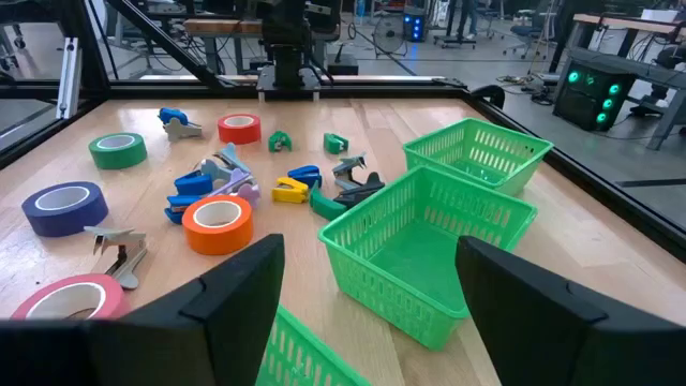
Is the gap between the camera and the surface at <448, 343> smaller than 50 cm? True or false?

True

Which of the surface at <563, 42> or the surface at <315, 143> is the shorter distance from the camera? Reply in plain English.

The surface at <315, 143>, it seems.

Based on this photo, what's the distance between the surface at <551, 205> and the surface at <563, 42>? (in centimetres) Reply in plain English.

Straight line: 427.3 cm.

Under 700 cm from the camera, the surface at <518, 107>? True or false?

True

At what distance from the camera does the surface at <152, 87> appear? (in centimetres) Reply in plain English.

67.7 cm from the camera.

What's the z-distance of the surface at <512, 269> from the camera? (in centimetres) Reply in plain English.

Estimated at 8.0 cm.

